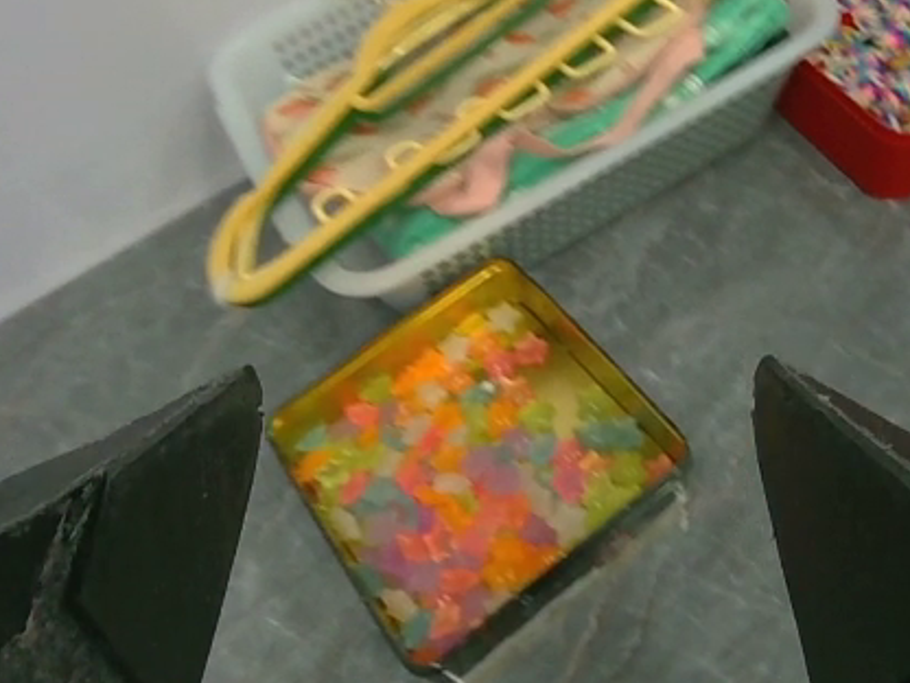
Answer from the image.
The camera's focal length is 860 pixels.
For alignment with the red tray located at column 891, row 165, is a rightward move of the end effector required?
1: Yes
2: No
-> 1
how far do the fingers have to go forward to get to the red tray located at column 891, row 165
1: 302 millimetres
2: 178 millimetres
-> 1
